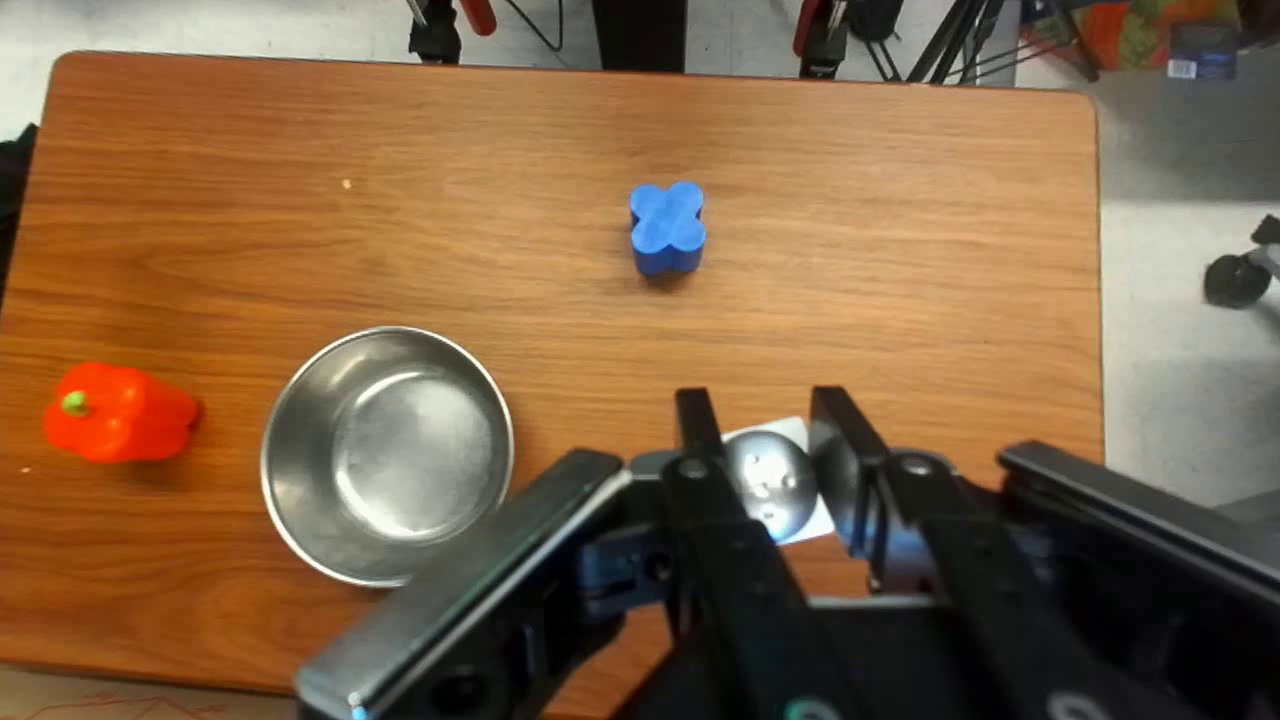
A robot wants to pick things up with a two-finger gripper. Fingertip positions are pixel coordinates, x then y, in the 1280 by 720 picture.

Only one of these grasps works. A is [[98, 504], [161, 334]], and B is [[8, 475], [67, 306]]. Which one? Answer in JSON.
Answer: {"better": "A", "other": "misses"}

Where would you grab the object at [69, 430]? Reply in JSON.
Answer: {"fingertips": [[95, 484], [120, 345]]}

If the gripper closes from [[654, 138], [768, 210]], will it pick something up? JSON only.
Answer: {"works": false, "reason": "misses"}

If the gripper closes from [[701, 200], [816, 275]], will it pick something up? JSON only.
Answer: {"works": false, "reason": "finger_hits_object"}

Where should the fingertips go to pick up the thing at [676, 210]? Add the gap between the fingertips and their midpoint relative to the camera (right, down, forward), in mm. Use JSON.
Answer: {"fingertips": [[614, 239], [720, 234]], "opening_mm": 56, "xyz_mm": [13, -67, 390]}

